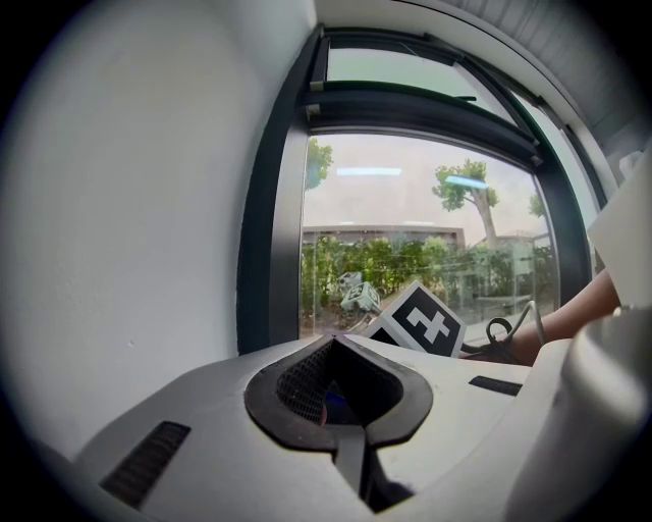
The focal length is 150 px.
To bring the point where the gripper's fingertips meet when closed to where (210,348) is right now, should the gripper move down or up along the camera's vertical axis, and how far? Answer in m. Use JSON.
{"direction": "down", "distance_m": 0.034}

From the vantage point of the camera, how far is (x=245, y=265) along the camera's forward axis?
16.5cm

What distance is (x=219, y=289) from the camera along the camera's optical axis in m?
0.137

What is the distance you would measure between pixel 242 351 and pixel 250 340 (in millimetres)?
19

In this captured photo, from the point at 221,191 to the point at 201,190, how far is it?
28 mm

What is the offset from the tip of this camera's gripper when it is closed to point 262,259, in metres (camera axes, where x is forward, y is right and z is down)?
(0.054, -0.084, -0.052)

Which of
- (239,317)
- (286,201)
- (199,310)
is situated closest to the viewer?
(199,310)

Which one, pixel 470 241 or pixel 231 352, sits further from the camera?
pixel 470 241

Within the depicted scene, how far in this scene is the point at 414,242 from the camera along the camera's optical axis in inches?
13.11

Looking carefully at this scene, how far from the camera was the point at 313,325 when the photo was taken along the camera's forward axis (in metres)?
0.291

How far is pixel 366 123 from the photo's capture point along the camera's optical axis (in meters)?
0.319

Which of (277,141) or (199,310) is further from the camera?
(277,141)

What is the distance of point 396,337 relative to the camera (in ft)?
0.283

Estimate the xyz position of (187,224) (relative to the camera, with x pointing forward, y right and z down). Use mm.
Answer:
(101, -120, -28)

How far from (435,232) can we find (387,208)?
13.5cm

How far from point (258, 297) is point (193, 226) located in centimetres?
9.6

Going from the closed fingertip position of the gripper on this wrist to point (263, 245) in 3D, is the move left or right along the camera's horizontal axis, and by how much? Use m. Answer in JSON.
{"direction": "left", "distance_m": 0.084}

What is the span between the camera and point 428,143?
34.3cm

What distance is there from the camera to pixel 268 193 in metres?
0.176

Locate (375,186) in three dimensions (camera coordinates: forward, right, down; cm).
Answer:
(34.8, 10.9, -17.5)

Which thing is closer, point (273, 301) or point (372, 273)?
point (273, 301)

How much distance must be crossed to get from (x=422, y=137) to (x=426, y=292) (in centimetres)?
46.6

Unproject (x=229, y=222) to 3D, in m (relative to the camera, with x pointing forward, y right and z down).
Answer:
(0.153, -0.113, -0.040)

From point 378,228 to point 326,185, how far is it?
0.161 metres

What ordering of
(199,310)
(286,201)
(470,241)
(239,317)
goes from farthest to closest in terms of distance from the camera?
(470,241), (286,201), (239,317), (199,310)

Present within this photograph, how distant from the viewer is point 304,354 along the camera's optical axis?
0.078 meters

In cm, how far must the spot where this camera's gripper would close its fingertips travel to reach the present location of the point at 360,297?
21.5
